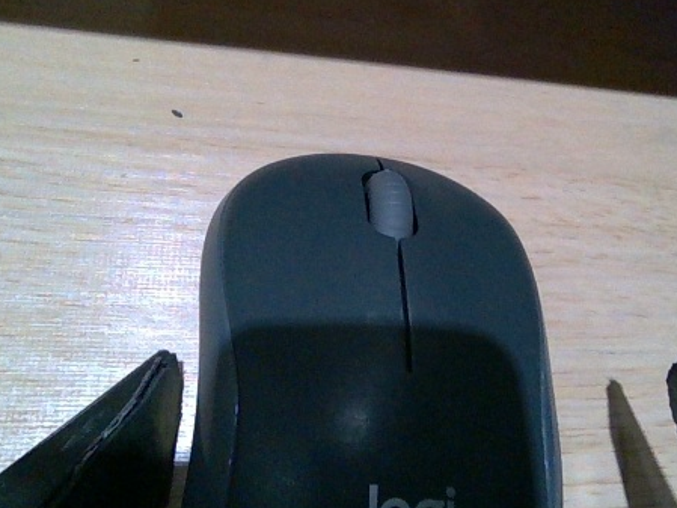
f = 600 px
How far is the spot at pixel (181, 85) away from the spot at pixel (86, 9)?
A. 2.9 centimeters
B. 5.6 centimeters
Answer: A.
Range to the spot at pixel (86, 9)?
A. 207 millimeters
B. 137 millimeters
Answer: B.
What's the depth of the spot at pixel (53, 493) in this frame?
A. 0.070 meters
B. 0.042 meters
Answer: A.
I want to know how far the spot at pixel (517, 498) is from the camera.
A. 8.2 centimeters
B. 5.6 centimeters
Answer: A.
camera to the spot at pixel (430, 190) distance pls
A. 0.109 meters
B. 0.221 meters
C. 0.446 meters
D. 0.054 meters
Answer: A.
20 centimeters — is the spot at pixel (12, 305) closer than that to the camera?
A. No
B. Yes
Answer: B.
